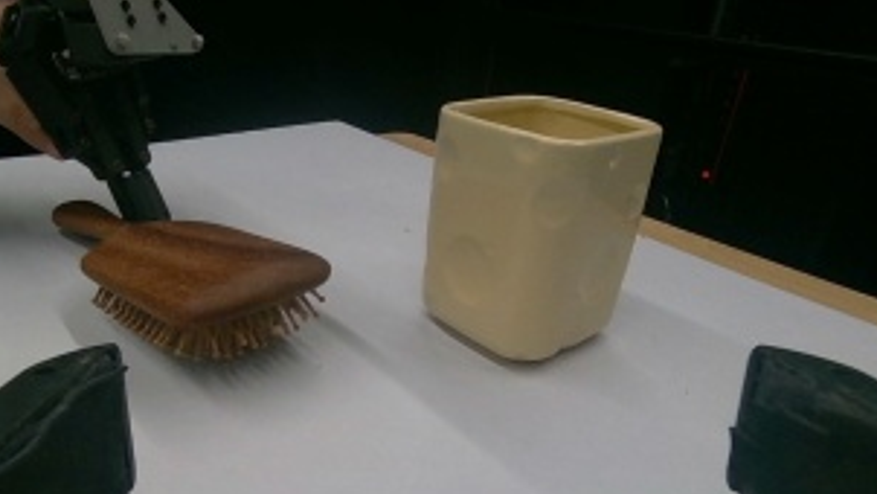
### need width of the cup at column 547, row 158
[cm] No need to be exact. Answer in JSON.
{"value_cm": 10}

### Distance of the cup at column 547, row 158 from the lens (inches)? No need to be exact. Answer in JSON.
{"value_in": 10}

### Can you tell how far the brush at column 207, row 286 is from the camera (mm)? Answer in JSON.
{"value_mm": 259}

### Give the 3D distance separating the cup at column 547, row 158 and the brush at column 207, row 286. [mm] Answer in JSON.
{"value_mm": 146}

